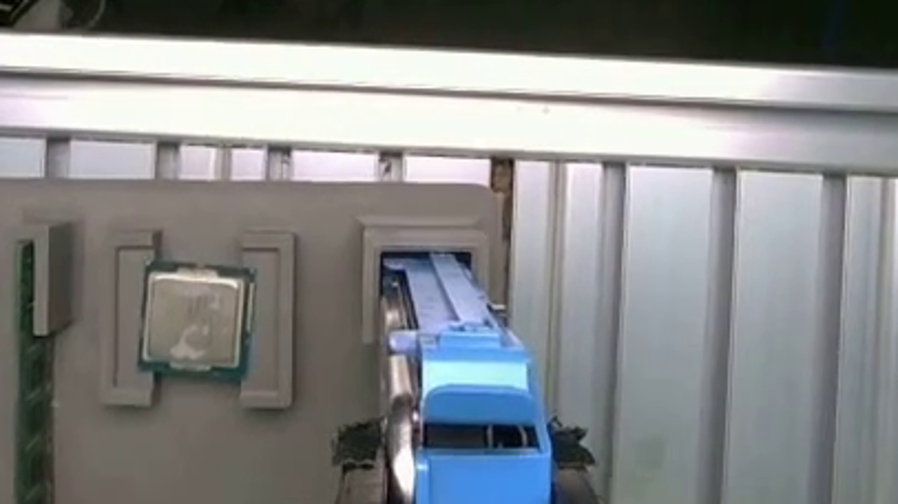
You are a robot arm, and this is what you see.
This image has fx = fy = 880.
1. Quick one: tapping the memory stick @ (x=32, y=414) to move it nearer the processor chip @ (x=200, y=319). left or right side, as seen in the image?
left
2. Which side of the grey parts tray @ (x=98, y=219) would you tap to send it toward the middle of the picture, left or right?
left
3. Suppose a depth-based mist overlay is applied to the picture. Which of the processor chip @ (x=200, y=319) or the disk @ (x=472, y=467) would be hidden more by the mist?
the processor chip
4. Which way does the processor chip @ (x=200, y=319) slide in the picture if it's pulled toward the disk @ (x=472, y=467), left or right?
right
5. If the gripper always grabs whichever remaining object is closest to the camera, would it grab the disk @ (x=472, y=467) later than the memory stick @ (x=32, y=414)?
no
